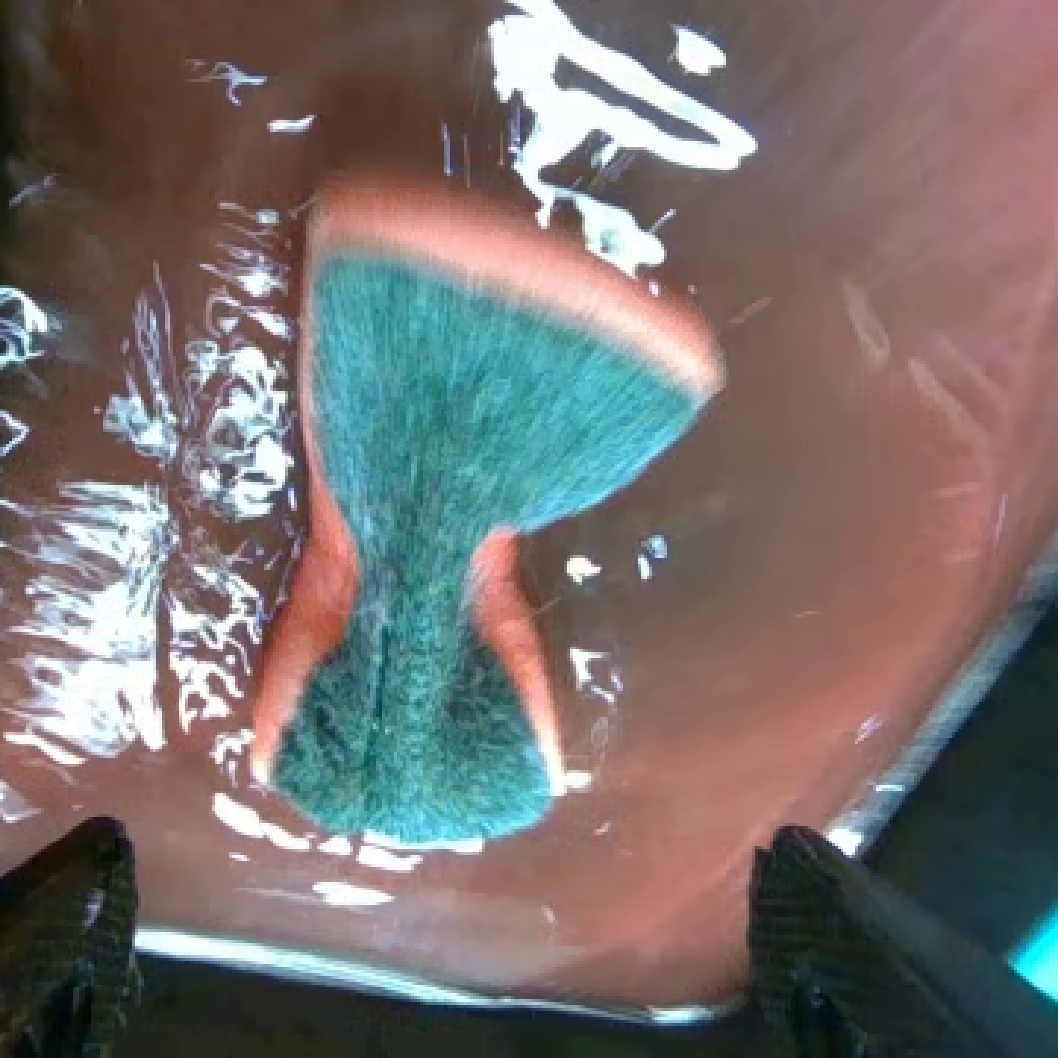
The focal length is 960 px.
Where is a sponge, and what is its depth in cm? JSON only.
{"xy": [506, 377], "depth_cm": 10.5}
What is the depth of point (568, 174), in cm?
12.5
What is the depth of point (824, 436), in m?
0.14
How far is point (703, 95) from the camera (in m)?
0.12
